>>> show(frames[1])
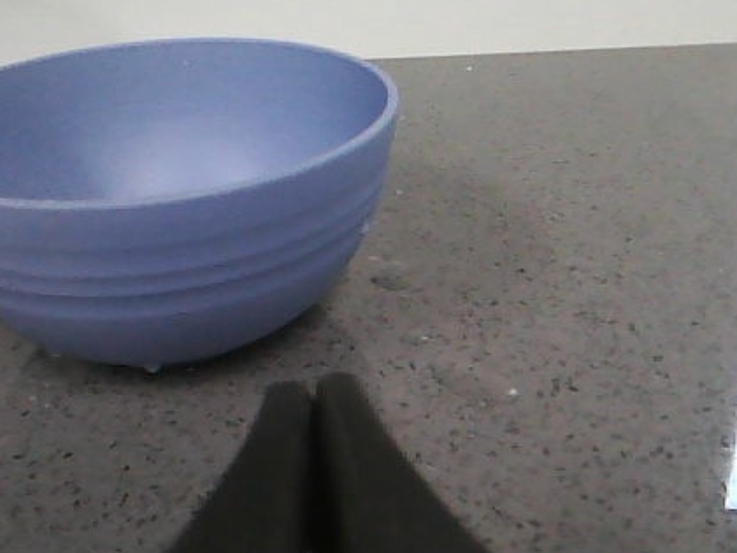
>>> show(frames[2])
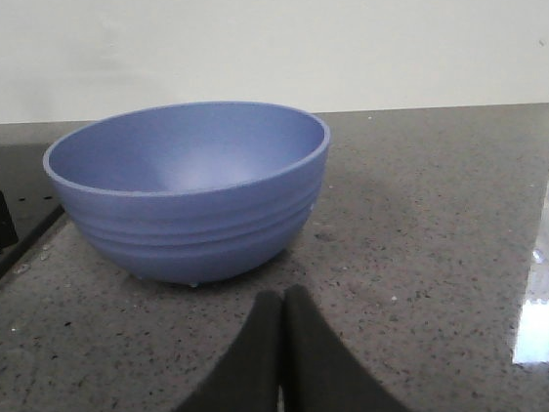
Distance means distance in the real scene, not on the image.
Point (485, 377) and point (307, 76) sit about 43 cm from each other.
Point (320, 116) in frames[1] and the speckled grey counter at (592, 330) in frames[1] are 11 cm apart.
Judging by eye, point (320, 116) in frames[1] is 30 cm from the camera.
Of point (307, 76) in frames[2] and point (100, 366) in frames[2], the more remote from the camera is point (307, 76) in frames[2].
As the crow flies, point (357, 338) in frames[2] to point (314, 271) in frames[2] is 6 cm.
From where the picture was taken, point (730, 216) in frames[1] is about 34 cm away.
